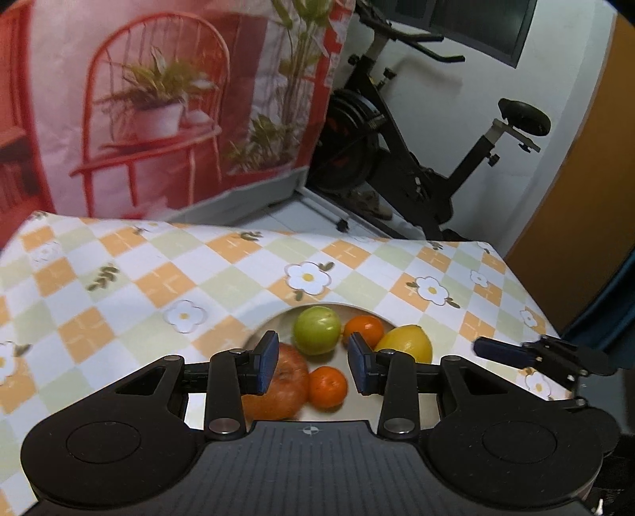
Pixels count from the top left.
Q: Which of the spot at (313, 426) and the spot at (89, 387) is at the front, depth-wise?
A: the spot at (313, 426)
Q: Which of the spot at (354, 166) and the spot at (496, 304) is at the front, depth-wise?
A: the spot at (496, 304)
Q: Which of the spot at (228, 210) and the spot at (163, 373) is at the front, depth-wise?
A: the spot at (163, 373)
Q: What distance is the spot at (333, 130) from the camera at?
A: 1204 mm
Q: What distance separates the spot at (354, 166) from the spot at (313, 426)?
A: 1296 mm
